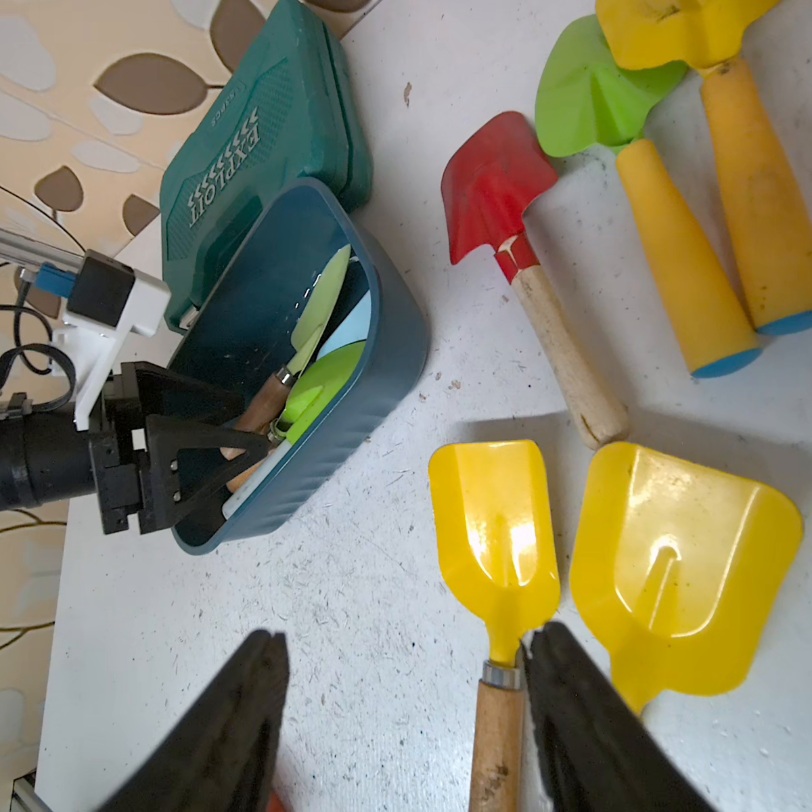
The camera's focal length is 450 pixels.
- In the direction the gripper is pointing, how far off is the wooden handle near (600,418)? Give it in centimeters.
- 11.5 cm.
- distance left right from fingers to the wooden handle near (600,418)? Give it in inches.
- 3.5 in right.
